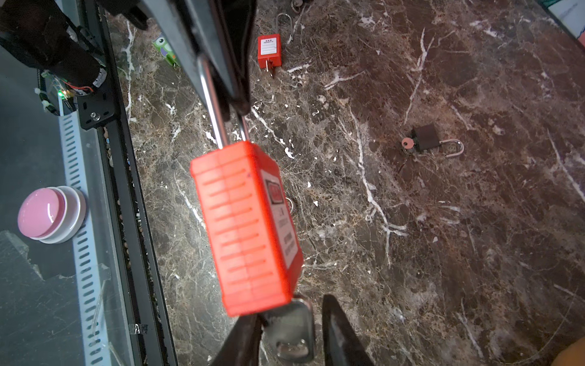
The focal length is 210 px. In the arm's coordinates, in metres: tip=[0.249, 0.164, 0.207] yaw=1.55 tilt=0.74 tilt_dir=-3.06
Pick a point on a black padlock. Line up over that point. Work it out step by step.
Black padlock: pixel (426, 142)
Going straight down, the gripper lands at: (301, 267)
Offset right in the picture: about 0.181 m
Offset up in the picture: about 0.159 m
Picture right, in the arm's axes = (cos(yaw), sin(yaw)) = (cos(1.55), sin(1.55)) = (0.021, 1.000)
Picture up, in the arm's axes = (-sin(yaw), cos(yaw)) = (-1.000, 0.021)
Move = offset right * picture right + offset up * picture up = 0.181 * (0.021, 1.000) + 0.159 * (-1.000, 0.021) = (-0.155, 0.184) m
New position = tip + move = (0.249, 0.164) + (-0.155, 0.184) = (0.094, 0.348) m
Length of the move = sqrt((-0.155)^2 + 0.184^2) = 0.241 m
Lined up to begin with (within 0.02 m)? 0.241 >= 0.02, so no
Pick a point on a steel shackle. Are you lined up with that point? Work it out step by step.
Steel shackle: pixel (210, 104)
Going straight down, the gripper lands at: (301, 267)
Offset right in the picture: about -0.022 m
Offset up in the picture: about 0.069 m
Picture right, in the arm's axes = (cos(yaw), sin(yaw)) = (cos(1.55), sin(1.55)) = (0.021, 1.000)
Picture up, in the arm's axes = (-sin(yaw), cos(yaw)) = (-1.000, 0.021)
Move = offset right * picture right + offset up * picture up = -0.022 * (0.021, 1.000) + 0.069 * (-1.000, 0.021) = (-0.069, -0.021) m
New position = tip + move = (0.249, 0.164) + (-0.069, -0.021) = (0.180, 0.143) m
Length of the move = sqrt((-0.069)^2 + (-0.021)^2) = 0.072 m
Lined up (within 0.02 m)? 0.072 >= 0.02, so no
